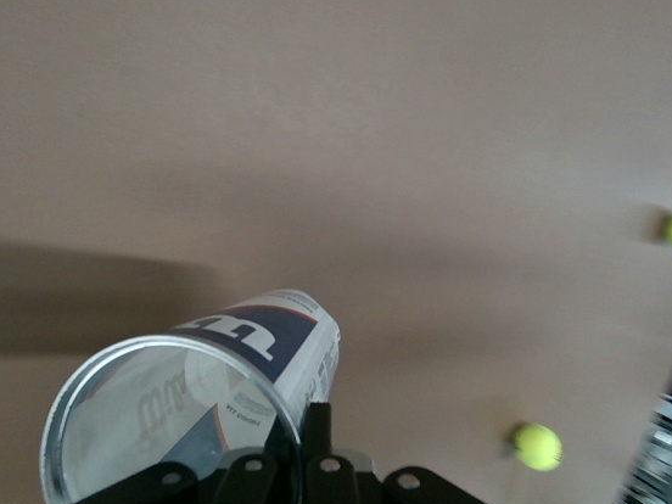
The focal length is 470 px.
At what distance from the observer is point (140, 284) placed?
35.6 cm

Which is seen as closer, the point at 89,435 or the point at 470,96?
the point at 89,435

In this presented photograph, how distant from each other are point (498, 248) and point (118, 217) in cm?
43.8

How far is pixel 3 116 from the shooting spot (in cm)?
28.2

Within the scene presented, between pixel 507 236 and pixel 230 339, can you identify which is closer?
pixel 230 339

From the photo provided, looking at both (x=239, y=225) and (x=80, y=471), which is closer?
(x=80, y=471)

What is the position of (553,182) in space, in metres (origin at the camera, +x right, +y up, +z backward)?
(0.279, 0.090, -0.609)

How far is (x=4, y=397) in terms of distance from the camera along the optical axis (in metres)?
0.325

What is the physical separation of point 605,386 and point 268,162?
853 mm

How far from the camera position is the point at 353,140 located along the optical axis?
1.393 ft

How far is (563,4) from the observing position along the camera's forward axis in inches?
20.49

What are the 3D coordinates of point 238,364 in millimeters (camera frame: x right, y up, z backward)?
(-29, -34, -140)

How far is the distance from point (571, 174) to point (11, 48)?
0.613 m

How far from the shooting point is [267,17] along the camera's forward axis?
0.351m

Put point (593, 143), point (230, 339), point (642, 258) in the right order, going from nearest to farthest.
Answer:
point (230, 339)
point (593, 143)
point (642, 258)

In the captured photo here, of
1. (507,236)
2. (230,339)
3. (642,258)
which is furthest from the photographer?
(642,258)

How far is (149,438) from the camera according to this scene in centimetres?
17.9

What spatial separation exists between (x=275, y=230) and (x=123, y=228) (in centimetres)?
12.3

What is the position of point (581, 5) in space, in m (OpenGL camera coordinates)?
(0.275, 0.277, -0.538)

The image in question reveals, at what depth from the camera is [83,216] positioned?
0.321m

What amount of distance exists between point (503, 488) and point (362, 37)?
2.495 ft

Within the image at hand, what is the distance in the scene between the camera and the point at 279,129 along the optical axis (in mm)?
382

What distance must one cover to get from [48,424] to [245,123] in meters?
0.270
